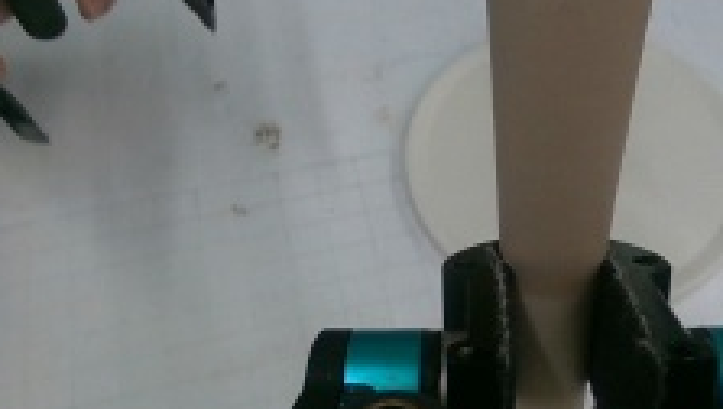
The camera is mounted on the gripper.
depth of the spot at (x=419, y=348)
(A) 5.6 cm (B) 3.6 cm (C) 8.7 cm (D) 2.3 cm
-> C
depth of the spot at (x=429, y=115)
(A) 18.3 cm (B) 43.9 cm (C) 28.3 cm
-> B
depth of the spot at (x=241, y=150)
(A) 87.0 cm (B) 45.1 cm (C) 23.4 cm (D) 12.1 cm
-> B
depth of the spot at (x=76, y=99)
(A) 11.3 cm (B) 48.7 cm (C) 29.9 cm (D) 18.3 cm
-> B
